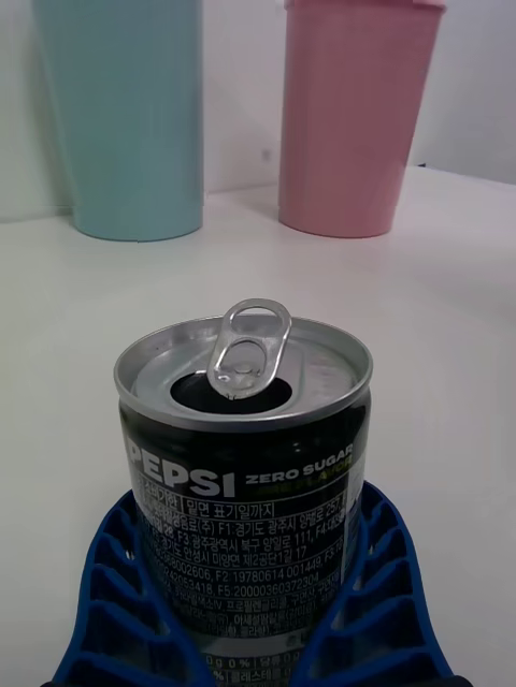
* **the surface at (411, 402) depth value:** 0.25 metres
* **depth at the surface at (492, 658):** 0.14 metres
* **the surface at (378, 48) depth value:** 0.40 metres
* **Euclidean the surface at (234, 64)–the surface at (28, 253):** 0.39 metres
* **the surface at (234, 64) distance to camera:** 0.58 metres
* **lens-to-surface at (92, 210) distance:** 0.45 metres
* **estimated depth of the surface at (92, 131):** 0.40 metres
